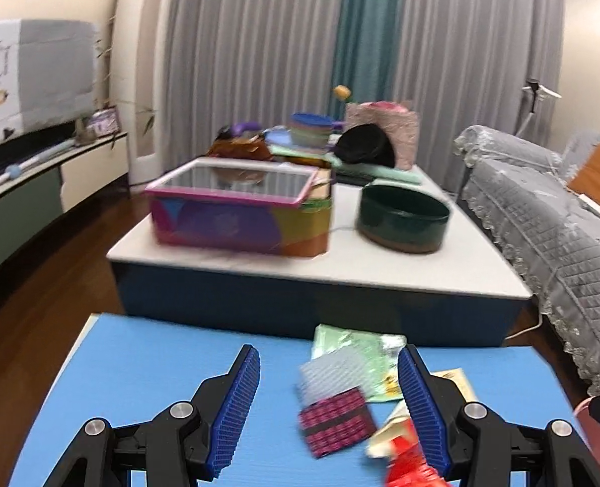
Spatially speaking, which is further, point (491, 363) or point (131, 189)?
point (131, 189)

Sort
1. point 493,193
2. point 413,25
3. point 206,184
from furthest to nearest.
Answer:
point 413,25 > point 493,193 > point 206,184

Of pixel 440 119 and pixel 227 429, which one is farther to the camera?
pixel 440 119

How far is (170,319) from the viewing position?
40.0 centimetres

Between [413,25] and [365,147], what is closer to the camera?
[365,147]

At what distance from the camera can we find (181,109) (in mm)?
1980

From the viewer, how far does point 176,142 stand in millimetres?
2084

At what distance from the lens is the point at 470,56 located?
5.380 feet

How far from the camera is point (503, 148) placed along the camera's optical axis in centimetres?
142.3

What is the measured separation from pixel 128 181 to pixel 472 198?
2.024m

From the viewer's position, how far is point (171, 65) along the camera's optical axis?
5.866 feet

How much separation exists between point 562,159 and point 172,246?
2.128m

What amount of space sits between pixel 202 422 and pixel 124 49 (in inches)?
80.62

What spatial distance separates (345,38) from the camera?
5.547 ft

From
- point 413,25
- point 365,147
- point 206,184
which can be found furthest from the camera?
point 413,25

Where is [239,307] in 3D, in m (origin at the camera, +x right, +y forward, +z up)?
(-0.076, 0.377, -0.078)

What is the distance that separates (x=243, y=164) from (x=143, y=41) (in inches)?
65.60

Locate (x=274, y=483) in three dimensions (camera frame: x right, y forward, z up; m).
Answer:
(-0.030, 0.222, -0.218)

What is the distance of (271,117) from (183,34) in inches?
37.26

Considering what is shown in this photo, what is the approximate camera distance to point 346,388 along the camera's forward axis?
0.295m

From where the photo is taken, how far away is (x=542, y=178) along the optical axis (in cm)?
126.5

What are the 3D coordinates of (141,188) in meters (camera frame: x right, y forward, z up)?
(-1.009, 1.773, 0.362)

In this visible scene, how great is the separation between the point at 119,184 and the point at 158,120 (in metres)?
0.472
